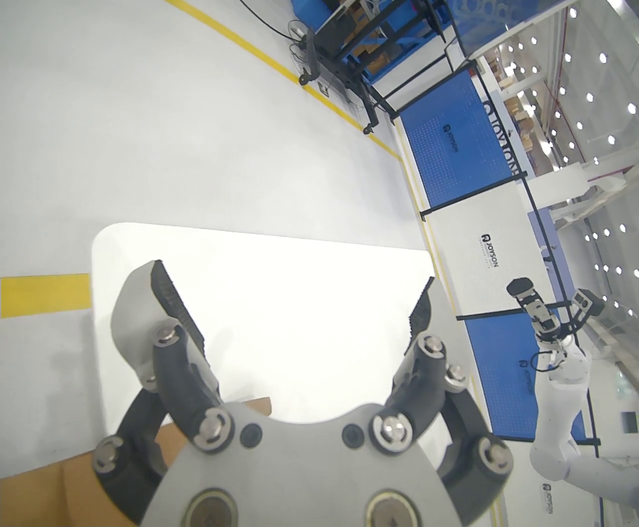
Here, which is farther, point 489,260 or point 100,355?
point 489,260

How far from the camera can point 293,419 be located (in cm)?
28.8

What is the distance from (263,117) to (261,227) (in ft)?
2.383

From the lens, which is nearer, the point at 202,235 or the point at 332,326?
the point at 202,235

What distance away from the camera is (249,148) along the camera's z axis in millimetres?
1237

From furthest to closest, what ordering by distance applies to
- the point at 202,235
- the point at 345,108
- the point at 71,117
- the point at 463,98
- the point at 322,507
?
the point at 463,98 → the point at 345,108 → the point at 71,117 → the point at 202,235 → the point at 322,507

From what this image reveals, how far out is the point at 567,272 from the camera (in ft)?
7.721

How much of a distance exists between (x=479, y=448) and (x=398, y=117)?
437.8 centimetres

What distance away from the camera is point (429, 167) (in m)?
3.228

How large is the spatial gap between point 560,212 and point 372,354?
3520 mm

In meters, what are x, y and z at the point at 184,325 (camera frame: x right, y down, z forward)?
(-0.046, 0.022, 0.090)

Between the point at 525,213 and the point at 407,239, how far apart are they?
135.1 centimetres

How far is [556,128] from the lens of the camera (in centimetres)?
286.1

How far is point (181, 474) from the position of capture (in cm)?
4.9

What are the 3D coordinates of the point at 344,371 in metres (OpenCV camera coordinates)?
(0.065, 0.170, 0.390)

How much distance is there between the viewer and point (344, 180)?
1.901m

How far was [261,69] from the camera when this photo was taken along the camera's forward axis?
1.494 m

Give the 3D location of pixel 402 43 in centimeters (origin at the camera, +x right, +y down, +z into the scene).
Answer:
(101.8, -235.3, 235.6)

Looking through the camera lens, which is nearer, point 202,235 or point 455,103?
point 202,235

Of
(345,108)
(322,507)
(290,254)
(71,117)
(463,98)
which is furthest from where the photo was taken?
(463,98)

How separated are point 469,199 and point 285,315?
11.293ft

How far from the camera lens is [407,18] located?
76.65 inches

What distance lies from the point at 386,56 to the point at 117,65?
275.8cm
